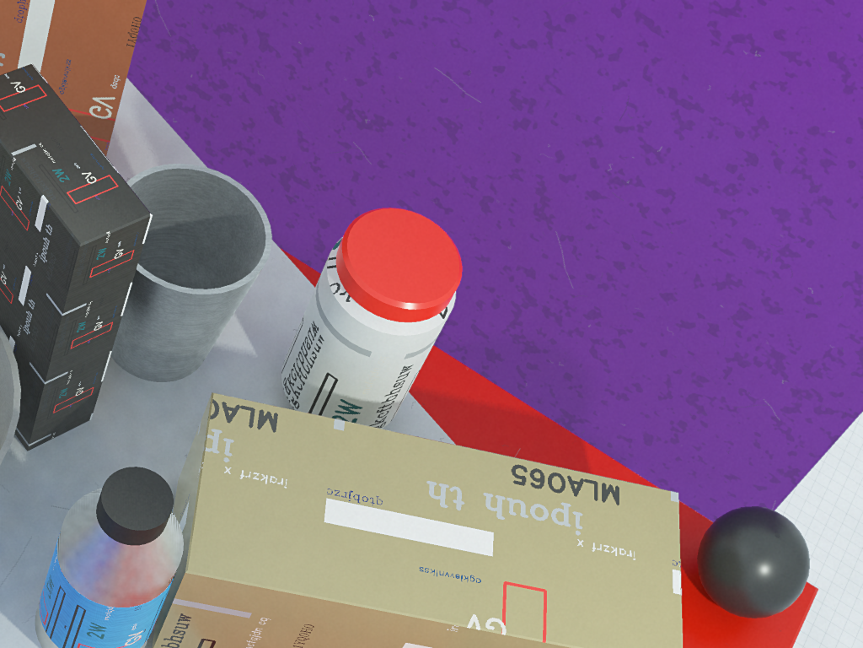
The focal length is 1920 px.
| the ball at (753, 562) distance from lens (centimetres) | 95.2 |
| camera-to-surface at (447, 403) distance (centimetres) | 101.5 |
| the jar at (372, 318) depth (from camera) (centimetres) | 90.1 |
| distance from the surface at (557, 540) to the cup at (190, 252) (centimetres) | 24.0 |
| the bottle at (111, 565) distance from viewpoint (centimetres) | 79.8 |
